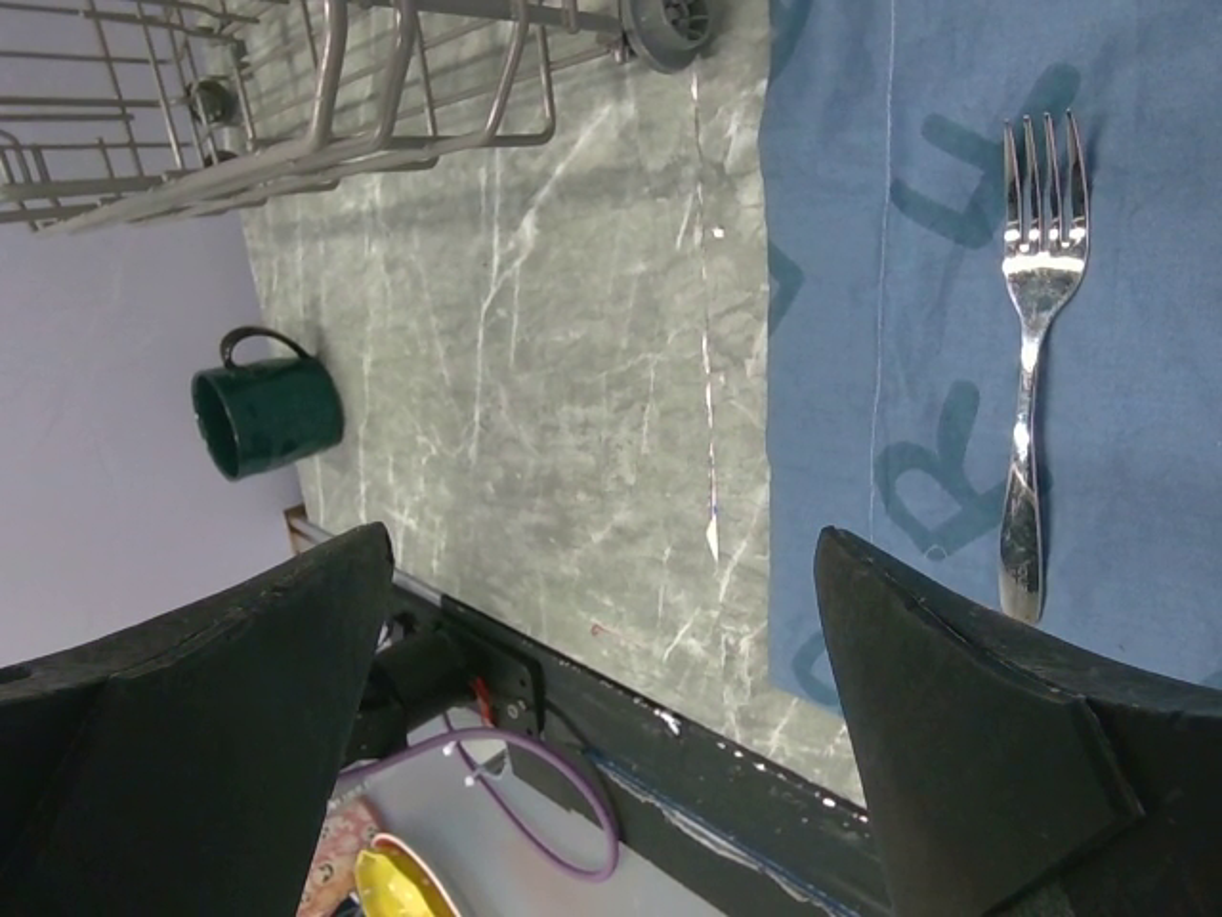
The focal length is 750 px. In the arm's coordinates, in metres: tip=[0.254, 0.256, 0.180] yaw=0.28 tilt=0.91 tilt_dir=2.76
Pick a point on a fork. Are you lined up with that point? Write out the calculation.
Fork: pixel (1045, 249)
Spot straight below the gripper: (953, 387)
Error right in the picture ≈ 0.021 m
Error up in the picture ≈ 0.047 m
Picture right, in the arm's axes = (cos(yaw), sin(yaw)) = (cos(0.28), sin(0.28)) = (0.961, 0.276)
Picture up, in the arm's axes = (-sin(yaw), cos(yaw)) = (-0.276, 0.961)
Move = error right · picture right + error up · picture up = 0.021 · (0.961, 0.276) + 0.047 · (-0.276, 0.961) = (0.007, 0.051) m
Target = tip + move = (0.254, 0.256) + (0.007, 0.051) = (0.261, 0.307) m
Length of the move = √(0.007² + 0.051²) = 0.051 m
Lined up (within 0.02 m)? 0.051 ≥ 0.02, so no
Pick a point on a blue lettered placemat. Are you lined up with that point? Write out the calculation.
Blue lettered placemat: pixel (892, 342)
Spot straight below the gripper: (953, 387)
Error right in the picture ≈ -0.024 m
Error up in the picture ≈ 0.012 m
Picture right, in the arm's axes = (cos(yaw), sin(yaw)) = (cos(0.28), sin(0.28)) = (0.961, 0.276)
Picture up, in the arm's axes = (-sin(yaw), cos(yaw)) = (-0.276, 0.961)
Move = error right · picture right + error up · picture up = -0.024 · (0.961, 0.276) + 0.012 · (-0.276, 0.961) = (-0.026, 0.005) m
Target = tip + move = (0.254, 0.256) + (-0.026, 0.005) = (0.228, 0.261) m
Length of the move = √((-0.026)² + 0.005²) = 0.026 m
Lined up (within 0.02 m)? 0.026 ≥ 0.02, so no
